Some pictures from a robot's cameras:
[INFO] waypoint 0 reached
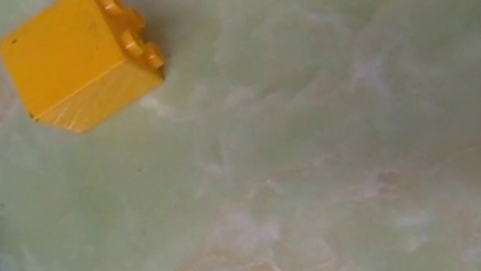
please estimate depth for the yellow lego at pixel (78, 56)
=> Around 182 millimetres.
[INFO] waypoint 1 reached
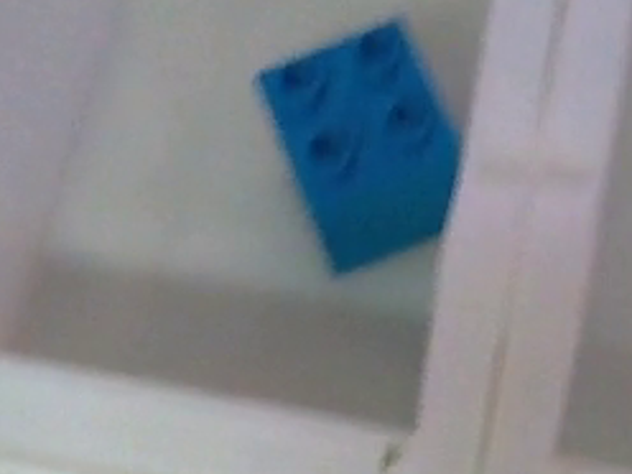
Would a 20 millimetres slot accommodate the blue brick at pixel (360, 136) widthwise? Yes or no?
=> No.
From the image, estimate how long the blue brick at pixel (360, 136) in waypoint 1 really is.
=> Around 47 millimetres.
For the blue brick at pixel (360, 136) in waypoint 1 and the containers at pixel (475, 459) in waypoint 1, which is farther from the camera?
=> The blue brick.
